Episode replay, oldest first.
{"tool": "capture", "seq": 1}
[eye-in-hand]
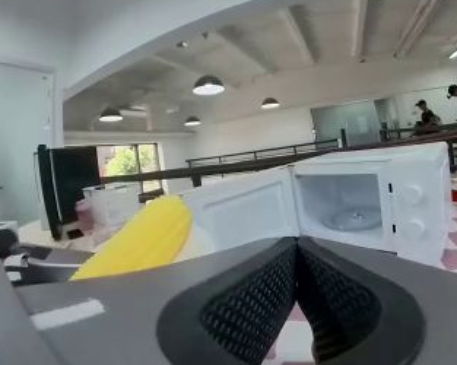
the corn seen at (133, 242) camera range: 0.196m
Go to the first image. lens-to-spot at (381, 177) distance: 0.428m
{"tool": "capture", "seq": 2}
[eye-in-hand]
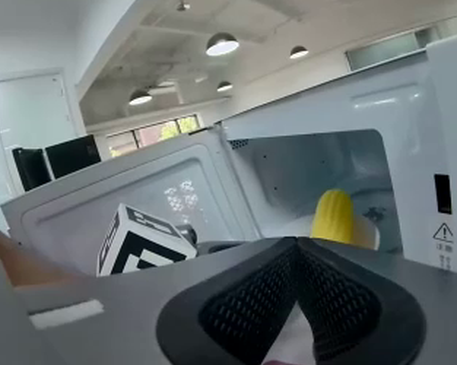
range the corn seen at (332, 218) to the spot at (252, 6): 4.698m
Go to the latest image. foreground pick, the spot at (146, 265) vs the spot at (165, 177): the spot at (146, 265)
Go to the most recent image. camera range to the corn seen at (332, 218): 0.237m
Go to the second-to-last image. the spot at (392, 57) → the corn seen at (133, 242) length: 5.503m
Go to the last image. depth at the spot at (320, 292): 0.092m
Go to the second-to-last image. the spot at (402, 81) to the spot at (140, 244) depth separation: 3.204m
